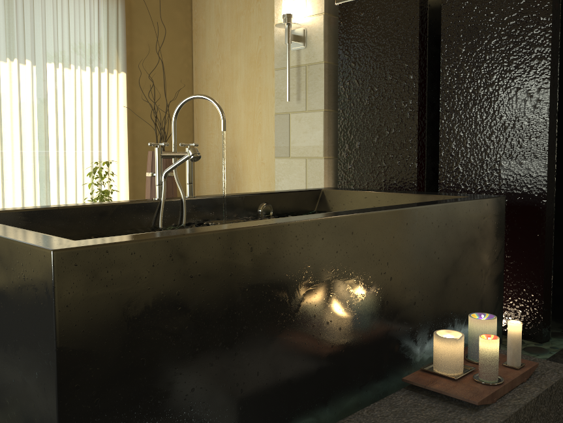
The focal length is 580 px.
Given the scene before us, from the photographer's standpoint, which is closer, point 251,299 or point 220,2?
point 251,299

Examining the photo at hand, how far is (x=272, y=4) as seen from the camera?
447cm

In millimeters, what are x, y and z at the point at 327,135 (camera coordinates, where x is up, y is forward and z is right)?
(500, 3791, 300)

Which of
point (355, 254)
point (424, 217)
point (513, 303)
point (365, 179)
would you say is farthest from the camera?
point (365, 179)

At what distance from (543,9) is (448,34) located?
0.50 m

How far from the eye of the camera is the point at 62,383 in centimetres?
122

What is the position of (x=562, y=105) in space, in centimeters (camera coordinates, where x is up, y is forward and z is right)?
(55, 301, 146)

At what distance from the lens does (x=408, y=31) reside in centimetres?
329

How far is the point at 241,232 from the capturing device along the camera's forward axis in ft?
5.04

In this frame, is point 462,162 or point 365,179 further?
point 365,179

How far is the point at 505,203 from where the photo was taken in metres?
2.68

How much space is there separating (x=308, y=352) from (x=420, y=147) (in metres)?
1.89

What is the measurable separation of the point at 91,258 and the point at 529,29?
2.47 meters

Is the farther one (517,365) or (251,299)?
(517,365)

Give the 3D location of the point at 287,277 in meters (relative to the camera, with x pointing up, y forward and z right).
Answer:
(-0.19, 1.68, 0.02)

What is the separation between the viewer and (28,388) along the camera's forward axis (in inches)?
51.9

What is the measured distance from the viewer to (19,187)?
13.8ft

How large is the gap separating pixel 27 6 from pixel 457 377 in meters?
3.88

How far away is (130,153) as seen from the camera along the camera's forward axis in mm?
4856

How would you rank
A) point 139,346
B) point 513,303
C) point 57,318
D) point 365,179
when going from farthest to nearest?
point 365,179 → point 513,303 → point 139,346 → point 57,318

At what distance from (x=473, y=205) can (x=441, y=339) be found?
798 mm

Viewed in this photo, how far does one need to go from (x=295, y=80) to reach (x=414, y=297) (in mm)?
2156

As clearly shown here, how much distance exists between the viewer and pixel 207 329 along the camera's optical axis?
1.48 meters
